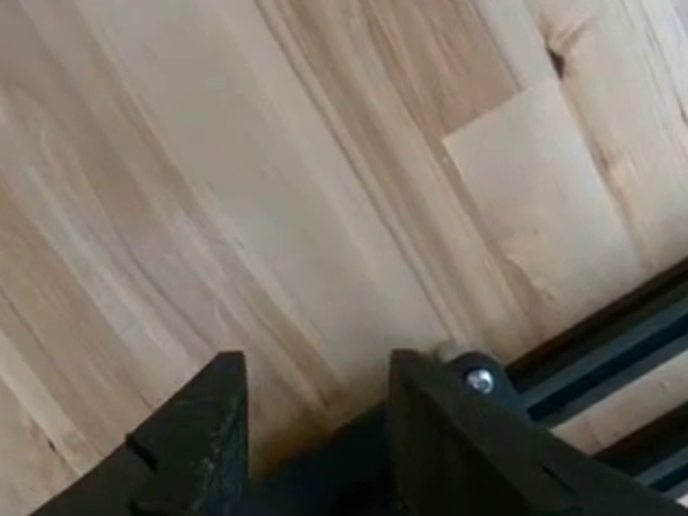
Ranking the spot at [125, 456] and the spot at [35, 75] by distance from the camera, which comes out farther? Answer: spot at [35, 75]
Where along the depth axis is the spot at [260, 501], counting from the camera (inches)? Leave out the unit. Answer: 10
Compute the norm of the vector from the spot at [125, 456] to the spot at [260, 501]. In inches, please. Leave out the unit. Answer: 8
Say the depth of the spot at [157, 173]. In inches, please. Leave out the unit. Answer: 9
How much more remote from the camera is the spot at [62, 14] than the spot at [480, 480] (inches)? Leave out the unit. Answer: 6
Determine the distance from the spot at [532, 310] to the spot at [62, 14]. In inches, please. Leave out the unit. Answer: 8
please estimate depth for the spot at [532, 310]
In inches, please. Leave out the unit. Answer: 11
